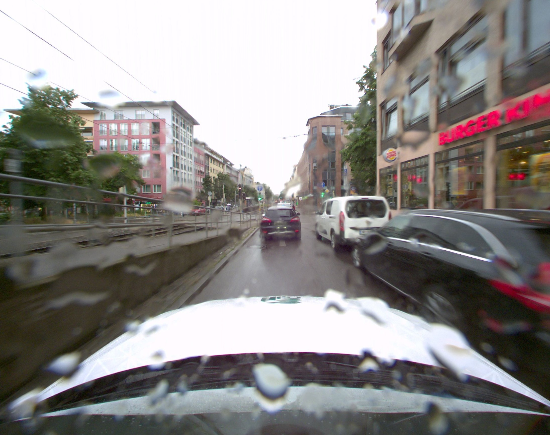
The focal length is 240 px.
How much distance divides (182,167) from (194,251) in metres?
50.2

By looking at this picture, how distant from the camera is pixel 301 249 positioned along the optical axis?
827 cm

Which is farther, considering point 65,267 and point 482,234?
point 65,267

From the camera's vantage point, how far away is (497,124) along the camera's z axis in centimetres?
591

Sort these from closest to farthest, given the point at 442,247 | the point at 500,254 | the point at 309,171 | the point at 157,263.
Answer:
the point at 500,254
the point at 442,247
the point at 157,263
the point at 309,171

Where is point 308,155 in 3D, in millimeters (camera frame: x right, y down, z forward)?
(6880, -12606, 49271)

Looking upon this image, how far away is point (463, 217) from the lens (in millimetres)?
2641

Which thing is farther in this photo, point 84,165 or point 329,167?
point 329,167

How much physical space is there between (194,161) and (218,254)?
185ft

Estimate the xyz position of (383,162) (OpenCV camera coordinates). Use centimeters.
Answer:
(587, -295, 1295)

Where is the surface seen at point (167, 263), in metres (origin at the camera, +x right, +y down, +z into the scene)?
(-1.94, 0.79, 4.44)

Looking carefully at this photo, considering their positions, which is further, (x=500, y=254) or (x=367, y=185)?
(x=367, y=185)

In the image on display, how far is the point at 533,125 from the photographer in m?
5.18

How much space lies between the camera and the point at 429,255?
2.81 m

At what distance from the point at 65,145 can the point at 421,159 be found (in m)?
28.9

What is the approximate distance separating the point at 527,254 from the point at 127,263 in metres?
4.24

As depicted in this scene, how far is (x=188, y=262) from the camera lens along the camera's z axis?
533 cm

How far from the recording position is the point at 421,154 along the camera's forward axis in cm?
944

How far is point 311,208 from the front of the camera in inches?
1844

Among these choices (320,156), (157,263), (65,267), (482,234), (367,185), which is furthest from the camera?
(320,156)

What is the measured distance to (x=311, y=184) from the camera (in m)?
46.3

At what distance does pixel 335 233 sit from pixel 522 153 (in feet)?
26.7

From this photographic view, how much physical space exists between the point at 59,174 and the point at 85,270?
2716cm
